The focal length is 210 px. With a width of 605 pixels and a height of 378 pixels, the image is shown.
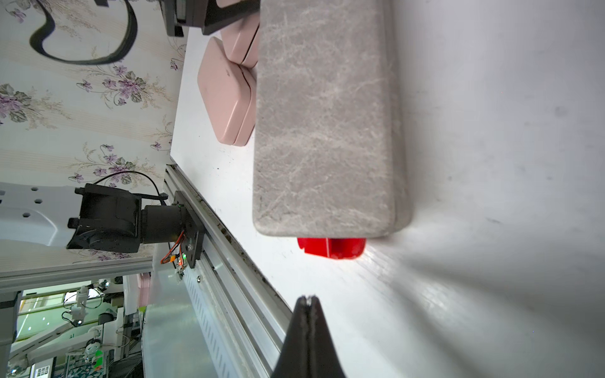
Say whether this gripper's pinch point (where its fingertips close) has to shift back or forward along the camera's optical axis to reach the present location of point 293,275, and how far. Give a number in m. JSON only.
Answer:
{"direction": "forward", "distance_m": 0.076}

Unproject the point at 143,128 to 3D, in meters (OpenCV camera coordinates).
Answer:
(-0.438, -0.154, 0.582)

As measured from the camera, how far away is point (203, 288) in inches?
11.96

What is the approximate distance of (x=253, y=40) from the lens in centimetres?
22.3

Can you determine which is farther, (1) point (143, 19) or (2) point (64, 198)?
(1) point (143, 19)

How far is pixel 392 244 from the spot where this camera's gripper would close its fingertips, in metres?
0.06

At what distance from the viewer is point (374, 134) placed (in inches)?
3.35

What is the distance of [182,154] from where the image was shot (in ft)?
1.58

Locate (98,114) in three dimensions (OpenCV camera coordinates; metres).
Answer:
(-0.505, -0.170, 0.523)

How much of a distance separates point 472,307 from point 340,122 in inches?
3.59

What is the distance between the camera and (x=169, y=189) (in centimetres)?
56.4

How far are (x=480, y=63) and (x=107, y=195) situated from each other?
42.6 cm

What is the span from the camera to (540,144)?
76mm

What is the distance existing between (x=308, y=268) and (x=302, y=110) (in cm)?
10.7

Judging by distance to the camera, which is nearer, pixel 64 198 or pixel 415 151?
pixel 415 151

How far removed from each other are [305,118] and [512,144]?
83 mm

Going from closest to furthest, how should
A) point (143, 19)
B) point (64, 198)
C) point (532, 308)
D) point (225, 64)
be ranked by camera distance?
point (532, 308)
point (225, 64)
point (64, 198)
point (143, 19)

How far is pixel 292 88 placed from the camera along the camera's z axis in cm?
10.6

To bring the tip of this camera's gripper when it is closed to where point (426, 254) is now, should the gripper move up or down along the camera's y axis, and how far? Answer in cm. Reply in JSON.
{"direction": "up", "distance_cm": 2.1}

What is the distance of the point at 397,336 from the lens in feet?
0.36

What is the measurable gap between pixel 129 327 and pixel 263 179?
1272mm

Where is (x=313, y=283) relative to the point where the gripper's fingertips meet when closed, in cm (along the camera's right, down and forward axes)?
(0.7, 1.4, 5.9)

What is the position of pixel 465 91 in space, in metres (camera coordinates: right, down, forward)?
(0.072, -0.040, 0.093)

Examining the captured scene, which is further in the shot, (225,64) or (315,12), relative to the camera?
(225,64)

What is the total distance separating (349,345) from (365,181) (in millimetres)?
101

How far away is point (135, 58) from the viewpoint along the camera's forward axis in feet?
1.78

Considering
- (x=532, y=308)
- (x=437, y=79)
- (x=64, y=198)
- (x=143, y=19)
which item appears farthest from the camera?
(x=143, y=19)
